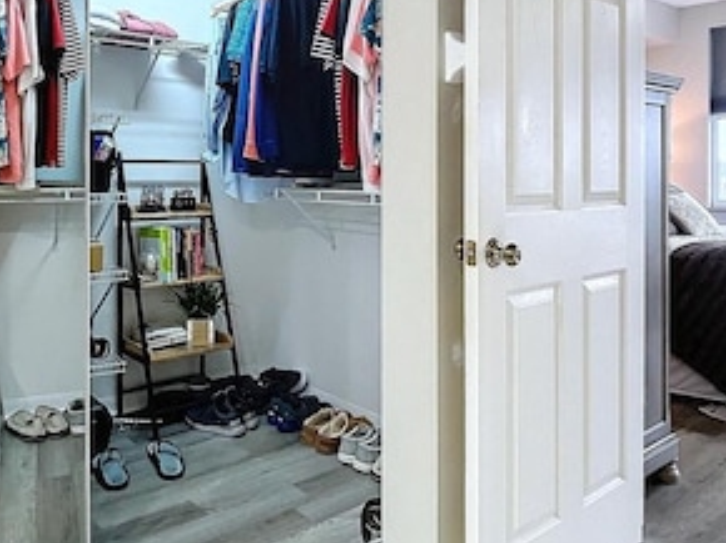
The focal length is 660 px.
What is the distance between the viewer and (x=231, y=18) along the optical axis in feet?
9.24

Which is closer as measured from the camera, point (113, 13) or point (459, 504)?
point (459, 504)

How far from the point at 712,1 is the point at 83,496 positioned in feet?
21.0

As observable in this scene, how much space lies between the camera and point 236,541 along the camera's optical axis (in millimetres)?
2222

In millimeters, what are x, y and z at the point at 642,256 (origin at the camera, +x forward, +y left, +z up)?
(2165, -831, 70)

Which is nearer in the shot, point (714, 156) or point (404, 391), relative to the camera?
point (404, 391)

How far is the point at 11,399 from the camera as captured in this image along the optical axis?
1.71 m

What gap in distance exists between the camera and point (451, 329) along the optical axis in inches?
69.8

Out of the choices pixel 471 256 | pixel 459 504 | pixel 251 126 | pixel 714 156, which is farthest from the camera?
pixel 714 156

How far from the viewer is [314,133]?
8.41 ft

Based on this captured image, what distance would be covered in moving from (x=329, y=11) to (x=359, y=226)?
3.46ft

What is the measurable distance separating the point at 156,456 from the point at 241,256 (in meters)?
1.14

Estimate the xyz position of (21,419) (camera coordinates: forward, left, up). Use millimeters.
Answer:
(1771, 933, -390)

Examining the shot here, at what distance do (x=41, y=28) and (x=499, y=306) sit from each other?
147 cm

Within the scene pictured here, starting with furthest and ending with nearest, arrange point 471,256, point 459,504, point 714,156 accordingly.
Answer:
point 714,156 > point 459,504 > point 471,256

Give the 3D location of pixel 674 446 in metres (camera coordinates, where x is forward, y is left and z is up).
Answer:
(2.78, -1.13, -0.61)

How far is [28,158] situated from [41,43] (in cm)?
34

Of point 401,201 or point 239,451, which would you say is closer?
point 401,201

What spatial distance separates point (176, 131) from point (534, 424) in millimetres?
2247

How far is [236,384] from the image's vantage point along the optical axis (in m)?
3.27

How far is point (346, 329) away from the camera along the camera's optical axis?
3.20 meters

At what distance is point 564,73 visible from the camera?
5.71 ft

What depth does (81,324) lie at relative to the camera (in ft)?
6.52
